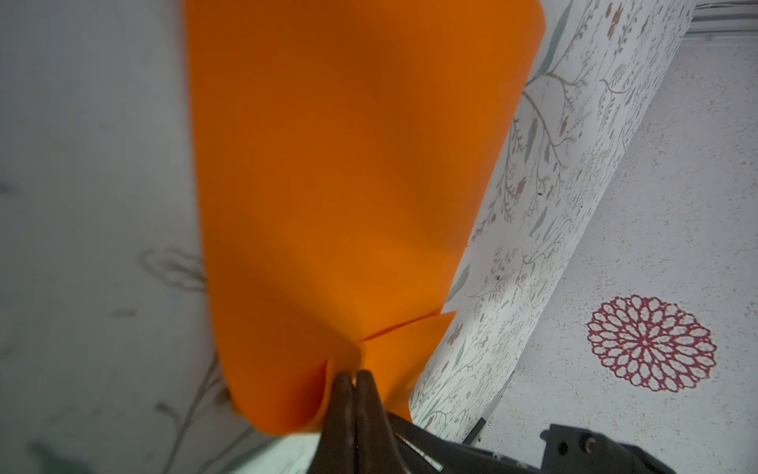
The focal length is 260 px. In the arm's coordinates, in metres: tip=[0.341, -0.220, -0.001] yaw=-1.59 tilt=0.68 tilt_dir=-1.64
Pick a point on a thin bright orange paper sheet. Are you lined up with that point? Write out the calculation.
Thin bright orange paper sheet: at (385, 143)
Where the gripper would land, going straight down: (345, 376)
Gap right in the image ≈ 0.014 m
Gap up in the image ≈ 0.076 m
Image right, in the arm's axes = (cos(yaw), sin(yaw)) = (cos(-1.59), sin(-1.59)) = (-0.019, -1.000)
Image up, in the arm's axes = (-sin(yaw), cos(yaw)) = (1.000, -0.019)
Move = gap right × image right + gap up × image up = 0.014 × (-0.019, -1.000) + 0.076 × (1.000, -0.019) = (0.076, -0.015) m
Target = tip + move = (0.341, -0.220) + (0.076, -0.015) = (0.417, -0.235) m
Length of the move = √(0.076² + (-0.015)²) = 0.077 m
Lined up (within 0.02 m)? 0.077 ≥ 0.02, so no
